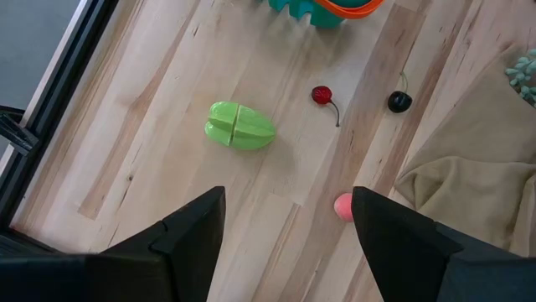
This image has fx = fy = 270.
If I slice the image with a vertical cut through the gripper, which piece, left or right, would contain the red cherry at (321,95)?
Right
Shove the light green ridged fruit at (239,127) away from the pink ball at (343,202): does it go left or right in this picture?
Left
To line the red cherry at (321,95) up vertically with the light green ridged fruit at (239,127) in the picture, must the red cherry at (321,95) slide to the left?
Yes
